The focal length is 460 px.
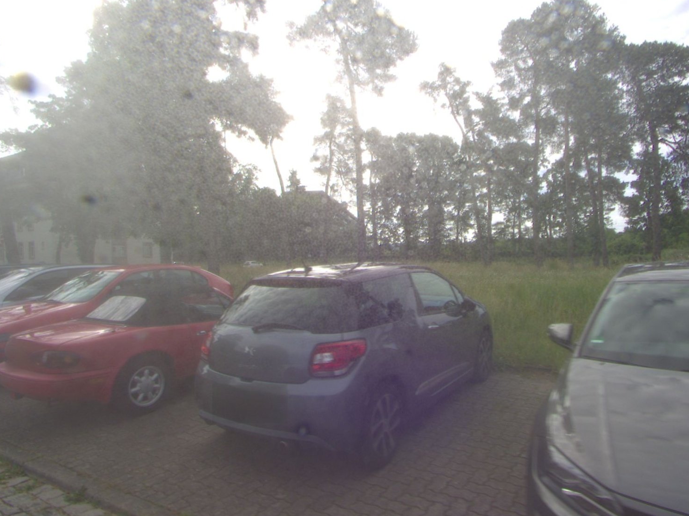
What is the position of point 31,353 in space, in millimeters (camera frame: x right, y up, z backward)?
(-2946, -873, -4477)

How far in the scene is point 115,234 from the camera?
14.9 metres

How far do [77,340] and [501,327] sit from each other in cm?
560

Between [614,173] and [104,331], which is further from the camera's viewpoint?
[614,173]

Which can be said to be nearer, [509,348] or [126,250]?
[509,348]

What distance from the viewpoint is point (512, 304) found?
358 inches

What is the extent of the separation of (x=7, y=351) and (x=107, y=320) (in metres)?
1.15

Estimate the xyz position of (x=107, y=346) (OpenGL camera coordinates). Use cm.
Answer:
(-225, -81, -448)

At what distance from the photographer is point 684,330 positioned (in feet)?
10.4

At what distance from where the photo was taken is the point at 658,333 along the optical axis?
10.4 ft

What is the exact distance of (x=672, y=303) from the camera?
329 centimetres

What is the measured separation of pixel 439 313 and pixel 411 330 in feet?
2.47

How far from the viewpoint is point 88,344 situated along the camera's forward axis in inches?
174

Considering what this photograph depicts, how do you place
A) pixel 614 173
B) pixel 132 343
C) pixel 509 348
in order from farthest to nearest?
pixel 614 173
pixel 509 348
pixel 132 343

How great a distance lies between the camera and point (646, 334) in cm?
325

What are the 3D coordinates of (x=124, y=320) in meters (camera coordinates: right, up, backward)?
(-2.33, -0.64, -5.01)

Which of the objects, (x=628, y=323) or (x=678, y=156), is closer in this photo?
(x=628, y=323)

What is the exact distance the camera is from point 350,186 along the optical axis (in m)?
61.1

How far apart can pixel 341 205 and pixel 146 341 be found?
57.7 m

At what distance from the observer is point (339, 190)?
198 ft

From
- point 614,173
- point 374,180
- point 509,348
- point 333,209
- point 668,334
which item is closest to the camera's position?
point 668,334

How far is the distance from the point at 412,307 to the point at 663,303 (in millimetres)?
1890

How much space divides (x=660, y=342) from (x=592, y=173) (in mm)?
50491
